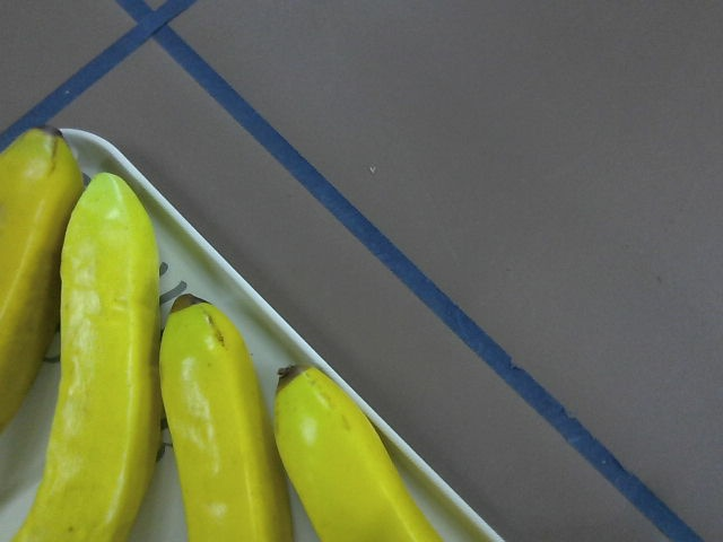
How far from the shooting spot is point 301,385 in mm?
194

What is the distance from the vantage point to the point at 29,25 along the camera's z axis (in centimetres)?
25.3

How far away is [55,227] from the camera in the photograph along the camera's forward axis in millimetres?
206

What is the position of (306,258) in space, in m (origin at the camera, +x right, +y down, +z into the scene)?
(-0.025, -0.007, 0.239)

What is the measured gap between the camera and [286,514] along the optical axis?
20.3cm

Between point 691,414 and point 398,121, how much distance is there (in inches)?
7.46

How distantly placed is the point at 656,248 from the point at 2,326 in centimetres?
27.8

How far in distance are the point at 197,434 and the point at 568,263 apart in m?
0.176

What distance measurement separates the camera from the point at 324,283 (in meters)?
0.237

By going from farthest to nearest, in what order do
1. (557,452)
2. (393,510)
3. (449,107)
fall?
1. (449,107)
2. (557,452)
3. (393,510)

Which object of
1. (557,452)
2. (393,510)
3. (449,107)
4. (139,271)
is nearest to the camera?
(393,510)

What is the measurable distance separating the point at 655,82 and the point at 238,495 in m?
0.270

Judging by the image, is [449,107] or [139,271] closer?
[139,271]

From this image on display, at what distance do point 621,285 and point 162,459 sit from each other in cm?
21.8

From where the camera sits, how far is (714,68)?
0.266 metres

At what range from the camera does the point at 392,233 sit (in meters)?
0.243

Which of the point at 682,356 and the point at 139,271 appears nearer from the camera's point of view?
the point at 139,271

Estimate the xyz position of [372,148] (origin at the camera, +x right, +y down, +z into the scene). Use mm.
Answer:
(5, -60, 249)

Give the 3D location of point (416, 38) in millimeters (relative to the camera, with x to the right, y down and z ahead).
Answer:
(27, -117, 261)

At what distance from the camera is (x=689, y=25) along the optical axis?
27.0 cm

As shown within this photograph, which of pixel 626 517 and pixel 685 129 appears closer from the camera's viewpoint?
pixel 626 517

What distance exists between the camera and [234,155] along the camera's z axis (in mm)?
246

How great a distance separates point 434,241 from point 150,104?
0.487 feet
